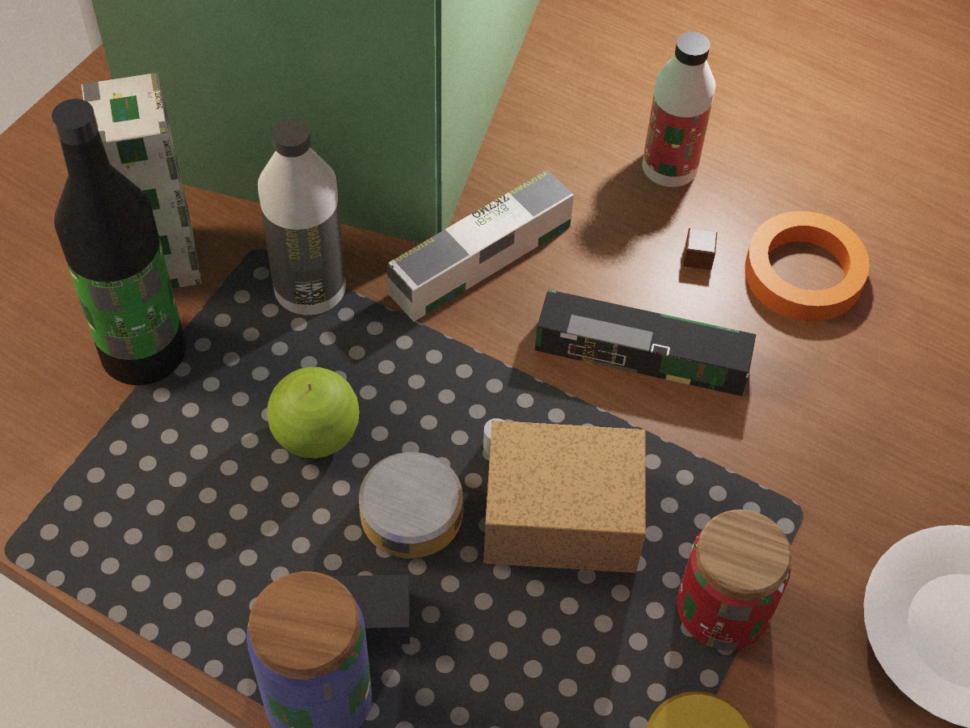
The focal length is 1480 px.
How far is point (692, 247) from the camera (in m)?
1.364
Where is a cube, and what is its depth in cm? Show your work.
Location: (700, 248)
Opposite edges: (697, 268), (702, 229)
Size in the image = √((702 − 697)² + (268 − 229)²) = 39 px
True size ≈ 3.6 cm
Depth = focal length × true size / size in the image = 1480 × 3.6 / 39 = 136.6 cm
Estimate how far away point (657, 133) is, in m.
1.391
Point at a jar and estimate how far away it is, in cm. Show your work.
Location: (309, 653)
Opposite edges: (251, 658), (366, 645)
Size in the image = √((366 − 251)² + (658 − 645)²) = 116 px
True size ≈ 8.0 cm
Depth = focal length × true size / size in the image = 1480 × 8.0 / 116 = 102.1 cm
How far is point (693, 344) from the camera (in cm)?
128.9
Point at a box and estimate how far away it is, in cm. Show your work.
Location: (566, 497)
Opposite edges: (488, 491), (645, 501)
Size in the image = √((645 − 488)² + (501 − 491)²) = 157 px
True size ≈ 12.4 cm
Depth = focal length × true size / size in the image = 1480 × 12.4 / 157 = 116.9 cm
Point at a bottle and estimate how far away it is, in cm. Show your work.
Location: (115, 256)
Opposite edges: (64, 256), (156, 225)
Size in the image = √((156 − 64)² + (256 − 225)²) = 97 px
True size ≈ 7.5 cm
Depth = focal length × true size / size in the image = 1480 × 7.5 / 97 = 114.4 cm
